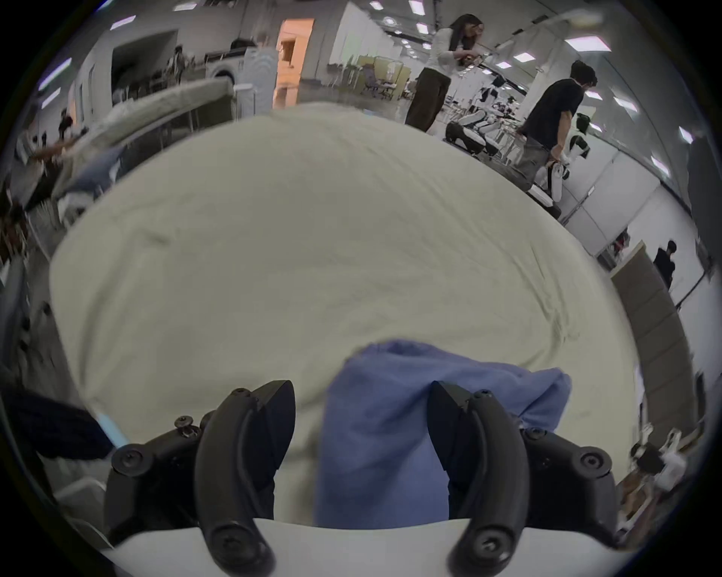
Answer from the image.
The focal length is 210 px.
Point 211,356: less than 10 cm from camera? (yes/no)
no
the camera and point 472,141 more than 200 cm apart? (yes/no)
yes
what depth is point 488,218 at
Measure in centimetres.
The depth is 39.5 cm.
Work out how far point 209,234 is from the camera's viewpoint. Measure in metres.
Close to 0.200 m.
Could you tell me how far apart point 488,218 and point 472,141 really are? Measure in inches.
It comes to 137.8 in.
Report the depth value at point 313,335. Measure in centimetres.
Roughly 17.2 cm.
